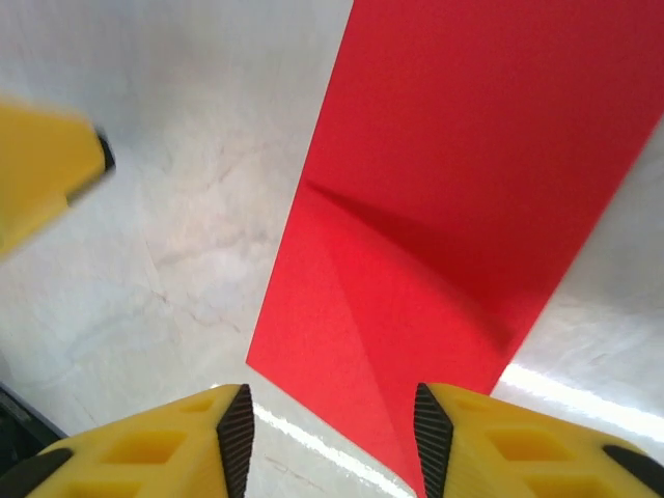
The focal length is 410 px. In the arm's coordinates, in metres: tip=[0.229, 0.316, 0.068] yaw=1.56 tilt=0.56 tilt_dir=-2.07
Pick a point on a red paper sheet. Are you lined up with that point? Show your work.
Red paper sheet: at (482, 129)
Spot straight below the gripper: (417, 317)
Error right in the picture ≈ 0.018 m
Error up in the picture ≈ 0.063 m
Picture right, in the arm's axes = (cos(yaw), sin(yaw)) = (cos(1.56), sin(1.56)) = (0.011, 1.000)
Picture up, in the arm's axes = (-sin(yaw), cos(yaw)) = (-1.000, 0.011)
Move = error right × picture right + error up × picture up = 0.018 × (0.011, 1.000) + 0.063 × (-1.000, 0.011) = (-0.063, 0.019) m
New position = tip + move = (0.229, 0.316) + (-0.063, 0.019) = (0.166, 0.335) m
Length of the move = √((-0.063)² + 0.019²) = 0.066 m
Lined up (within 0.02 m)? 0.066 ≥ 0.02, so no
